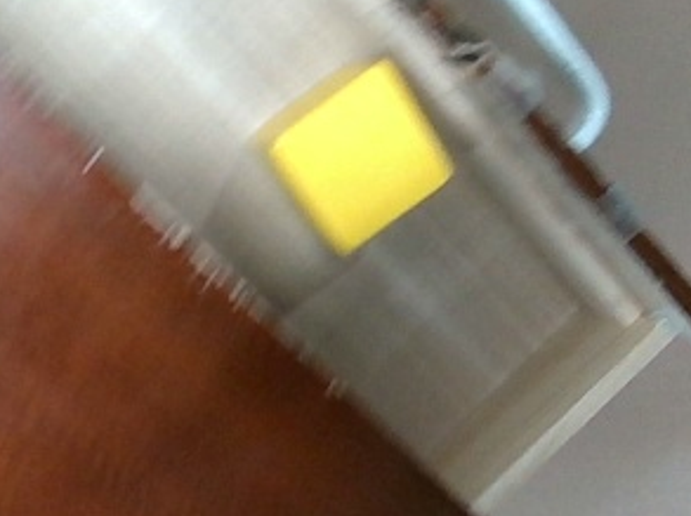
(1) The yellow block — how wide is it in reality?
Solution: 6 cm
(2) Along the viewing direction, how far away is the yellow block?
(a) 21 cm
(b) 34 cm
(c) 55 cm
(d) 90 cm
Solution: (b)
